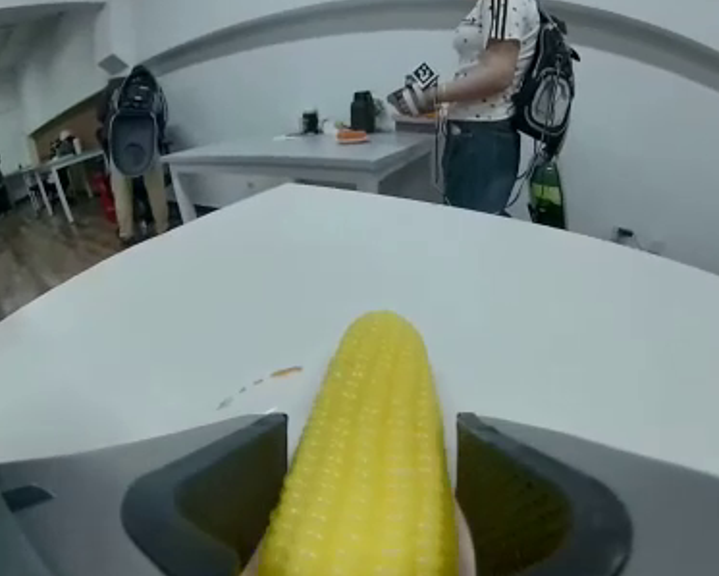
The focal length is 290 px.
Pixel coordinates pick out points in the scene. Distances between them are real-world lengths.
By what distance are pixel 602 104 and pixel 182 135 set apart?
310.0cm

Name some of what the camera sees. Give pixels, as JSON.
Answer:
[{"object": "corn cob", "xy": [363, 511]}]

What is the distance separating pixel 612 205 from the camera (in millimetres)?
1274

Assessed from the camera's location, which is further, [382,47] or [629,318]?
[382,47]

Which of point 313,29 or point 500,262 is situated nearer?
point 500,262

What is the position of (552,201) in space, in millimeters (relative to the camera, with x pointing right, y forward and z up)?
(623, 812, 276)

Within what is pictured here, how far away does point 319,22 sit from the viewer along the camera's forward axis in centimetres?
134.7

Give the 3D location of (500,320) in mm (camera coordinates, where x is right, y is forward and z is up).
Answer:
(105, 205, -25)

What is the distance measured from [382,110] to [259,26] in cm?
107.1

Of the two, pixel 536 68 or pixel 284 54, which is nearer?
pixel 536 68

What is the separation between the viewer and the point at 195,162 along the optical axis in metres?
1.015

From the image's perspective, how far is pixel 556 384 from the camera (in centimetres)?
15.6

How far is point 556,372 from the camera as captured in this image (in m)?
0.162

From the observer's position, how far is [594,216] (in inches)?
53.18

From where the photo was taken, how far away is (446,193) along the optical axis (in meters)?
0.977

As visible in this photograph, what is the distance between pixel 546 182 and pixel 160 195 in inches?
97.38

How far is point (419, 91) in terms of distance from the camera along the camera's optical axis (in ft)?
2.645

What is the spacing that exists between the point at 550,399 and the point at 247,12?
2.337 meters
